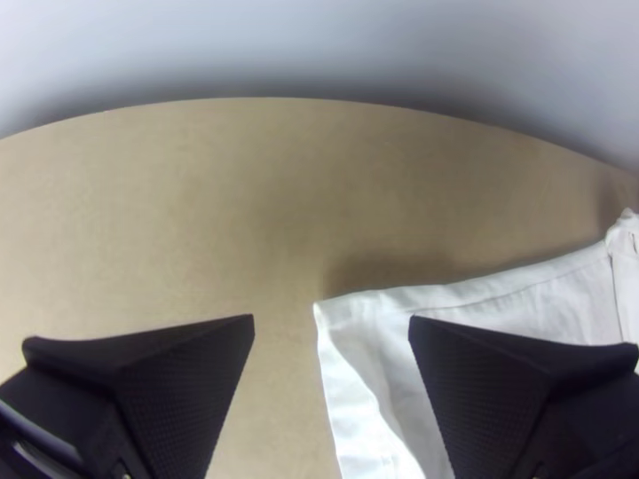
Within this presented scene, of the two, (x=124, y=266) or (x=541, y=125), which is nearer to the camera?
(x=124, y=266)

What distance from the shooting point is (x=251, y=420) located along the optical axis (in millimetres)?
124

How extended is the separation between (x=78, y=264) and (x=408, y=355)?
18.3 centimetres

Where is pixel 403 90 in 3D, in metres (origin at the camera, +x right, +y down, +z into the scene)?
(0.100, -0.181, 0.329)

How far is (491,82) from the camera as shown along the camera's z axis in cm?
31.3

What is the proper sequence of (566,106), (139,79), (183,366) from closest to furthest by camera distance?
1. (183,366)
2. (139,79)
3. (566,106)

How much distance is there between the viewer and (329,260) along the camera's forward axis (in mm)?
158

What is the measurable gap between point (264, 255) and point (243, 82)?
0.230 meters

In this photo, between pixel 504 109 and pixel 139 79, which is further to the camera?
pixel 504 109

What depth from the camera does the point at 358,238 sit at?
16.6 cm

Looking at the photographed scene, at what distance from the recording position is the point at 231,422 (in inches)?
4.77

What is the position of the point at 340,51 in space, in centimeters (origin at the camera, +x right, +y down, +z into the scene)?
(2.0, -19.2, 27.1)

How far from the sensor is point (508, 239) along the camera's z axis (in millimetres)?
194

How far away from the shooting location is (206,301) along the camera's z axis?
137mm

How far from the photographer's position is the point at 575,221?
230mm

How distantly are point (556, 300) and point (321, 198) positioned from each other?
0.201m

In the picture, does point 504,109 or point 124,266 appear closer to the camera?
point 124,266

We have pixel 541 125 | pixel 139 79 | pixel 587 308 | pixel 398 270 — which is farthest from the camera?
pixel 541 125

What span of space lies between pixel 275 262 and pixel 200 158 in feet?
0.241

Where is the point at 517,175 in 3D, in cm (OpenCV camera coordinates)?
(17.1, -5.7, 22.1)

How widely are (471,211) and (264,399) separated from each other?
174mm

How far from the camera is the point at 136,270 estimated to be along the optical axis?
0.437ft

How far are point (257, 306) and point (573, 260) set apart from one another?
266mm
